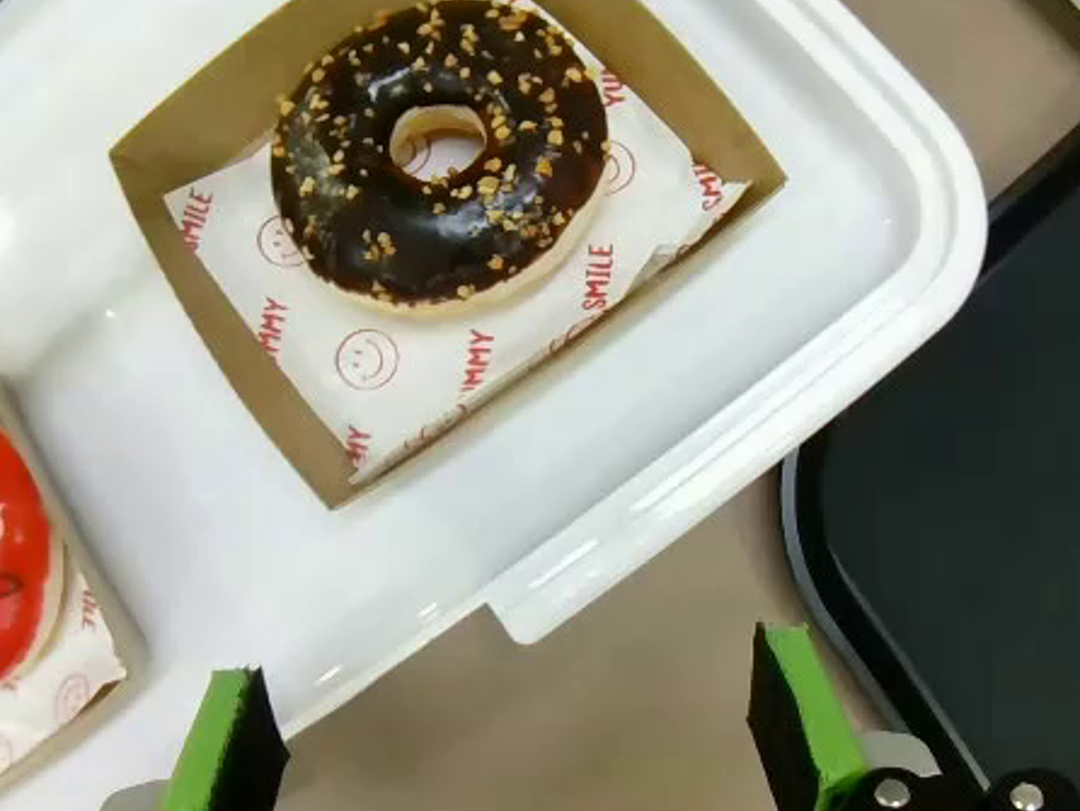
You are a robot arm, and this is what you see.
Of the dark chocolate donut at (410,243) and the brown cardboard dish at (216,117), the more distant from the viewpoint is the brown cardboard dish.
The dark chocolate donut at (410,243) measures 91mm across.
